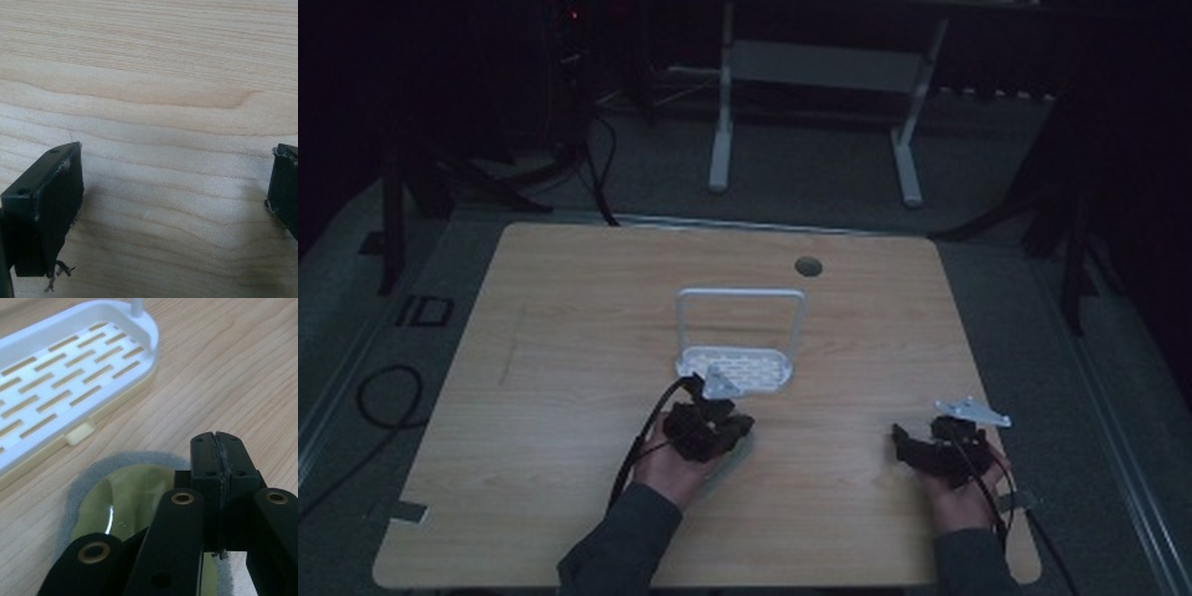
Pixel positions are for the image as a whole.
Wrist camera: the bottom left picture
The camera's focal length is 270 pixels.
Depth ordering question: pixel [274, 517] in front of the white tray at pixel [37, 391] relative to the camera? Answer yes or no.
yes
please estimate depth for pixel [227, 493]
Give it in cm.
8 cm from the camera.
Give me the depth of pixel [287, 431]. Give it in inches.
It's about 7 in away.
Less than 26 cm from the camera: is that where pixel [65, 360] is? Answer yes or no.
yes
